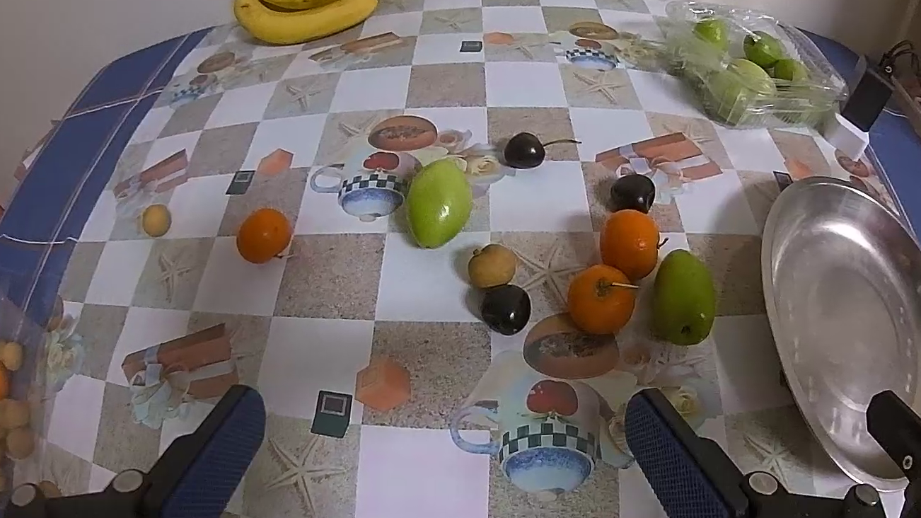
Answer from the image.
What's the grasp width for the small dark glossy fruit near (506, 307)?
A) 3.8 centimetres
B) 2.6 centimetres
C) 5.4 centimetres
B

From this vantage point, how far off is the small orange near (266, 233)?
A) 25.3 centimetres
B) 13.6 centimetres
A

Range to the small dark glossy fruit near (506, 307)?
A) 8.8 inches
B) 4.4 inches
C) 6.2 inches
A

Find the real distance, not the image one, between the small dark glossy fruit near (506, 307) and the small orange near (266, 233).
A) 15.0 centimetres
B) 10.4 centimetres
A

